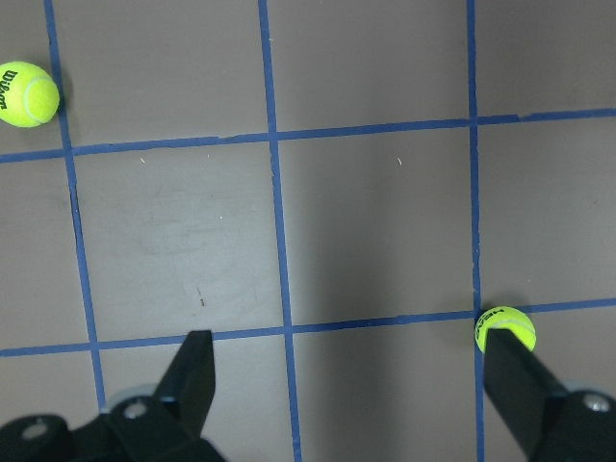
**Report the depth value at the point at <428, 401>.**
57.6 cm

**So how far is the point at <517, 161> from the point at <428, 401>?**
32.1 cm

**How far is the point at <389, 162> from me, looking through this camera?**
53.8 cm

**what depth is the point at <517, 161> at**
54.4 cm

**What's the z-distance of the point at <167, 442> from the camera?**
8.4 cm

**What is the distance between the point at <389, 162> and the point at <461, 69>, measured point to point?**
13.6 cm

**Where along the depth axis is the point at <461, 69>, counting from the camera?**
52.9 cm

